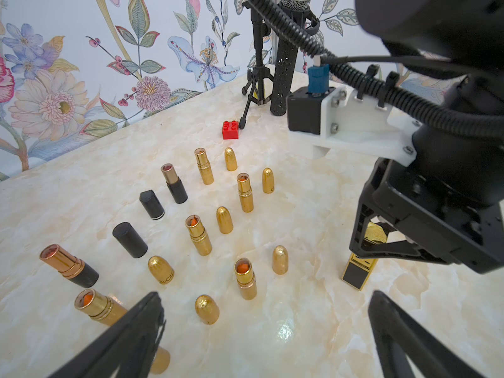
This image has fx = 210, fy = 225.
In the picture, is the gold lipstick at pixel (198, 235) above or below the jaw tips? above
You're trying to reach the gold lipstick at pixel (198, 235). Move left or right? left
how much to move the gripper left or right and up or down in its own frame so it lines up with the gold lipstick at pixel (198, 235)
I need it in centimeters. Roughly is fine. left: 8 / down: 7
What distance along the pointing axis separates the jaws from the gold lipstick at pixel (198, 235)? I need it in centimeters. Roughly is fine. 13
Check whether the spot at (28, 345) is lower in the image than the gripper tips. yes
